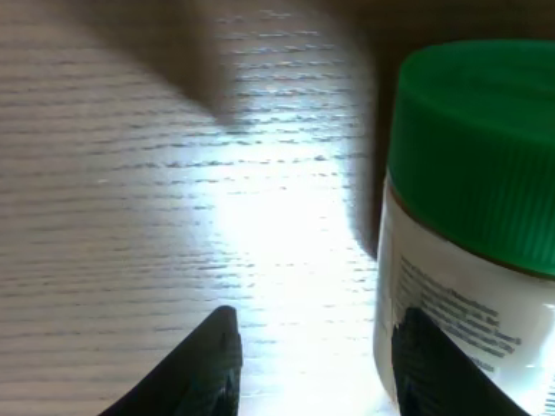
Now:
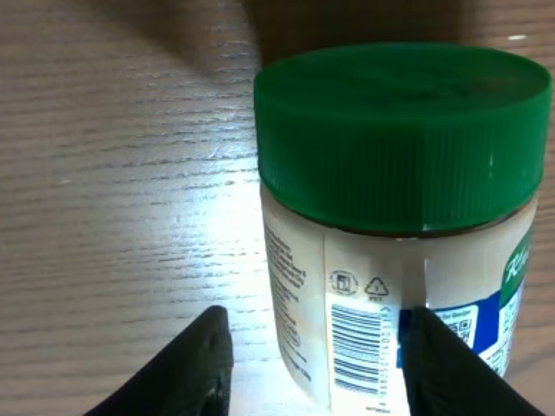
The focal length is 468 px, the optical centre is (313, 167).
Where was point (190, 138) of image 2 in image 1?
[243, 138]
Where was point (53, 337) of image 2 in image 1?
[82, 342]
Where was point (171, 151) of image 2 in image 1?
[221, 152]
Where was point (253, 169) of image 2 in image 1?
[310, 175]
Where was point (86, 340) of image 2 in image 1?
[116, 346]
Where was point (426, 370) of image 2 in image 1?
on the gripper
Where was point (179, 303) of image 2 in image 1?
hidden
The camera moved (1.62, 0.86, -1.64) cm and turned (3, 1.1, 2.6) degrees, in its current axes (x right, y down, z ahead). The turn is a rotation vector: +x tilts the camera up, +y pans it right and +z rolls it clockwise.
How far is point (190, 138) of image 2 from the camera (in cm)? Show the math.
In image 1: (243, 138)
Lens distortion: small
Without the rotation = (243, 138) rotated by (-3, -1.1, -2.6) degrees = (233, 166)
Disparity in x = 233 - 190 = 43 px
Pixels from centre = 233 - 313 = -80 px
Depth = (focal length * move right - pixels from centre * move ahead) / disparity = (468 * 1.62 - (-80) * (-1.64)) / 43 = (758.16 - 131.2) / 43 = 626.96 / 43 = 14.6 cm
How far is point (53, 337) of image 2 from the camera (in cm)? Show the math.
In image 1: (82, 342)
Lens distortion: small
Without the rotation = (82, 342) rotated by (-3, -1.1, -2.6) degrees = (74, 383)
Disparity in y = 383 - 337 = 46 px
Pixels from centre = 383 - 167 = 216 px
Depth = (focal length * move down - pixels from centre * move ahead) / disparity = (468 * 0.86 - 216 * (-1.64)) / 46 = (402.48 - (-354.24)) / 46 = 756.72 / 46 = 16.5 cm
